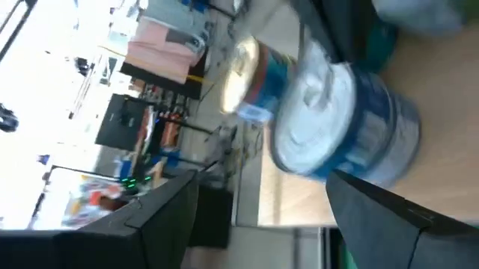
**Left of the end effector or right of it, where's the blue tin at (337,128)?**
Pretty sure it's right.

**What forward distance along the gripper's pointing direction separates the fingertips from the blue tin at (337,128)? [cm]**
Approximately 3.2 cm.

